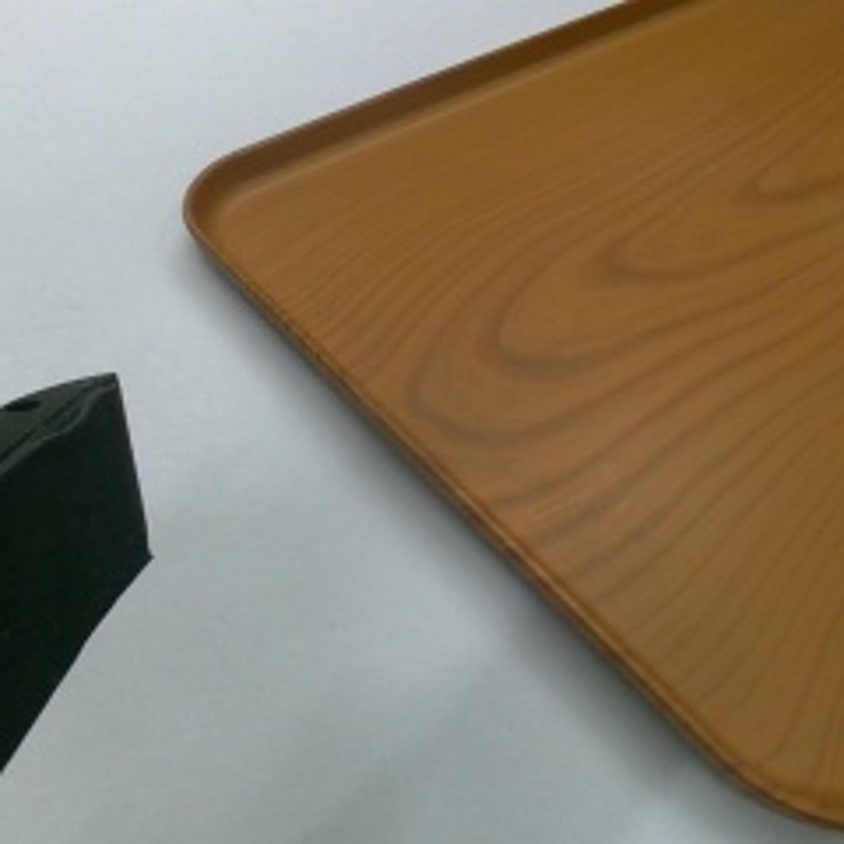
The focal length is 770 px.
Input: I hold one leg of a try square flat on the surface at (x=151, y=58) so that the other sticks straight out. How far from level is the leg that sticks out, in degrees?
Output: 90 degrees
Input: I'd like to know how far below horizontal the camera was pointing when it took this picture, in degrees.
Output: 51 degrees
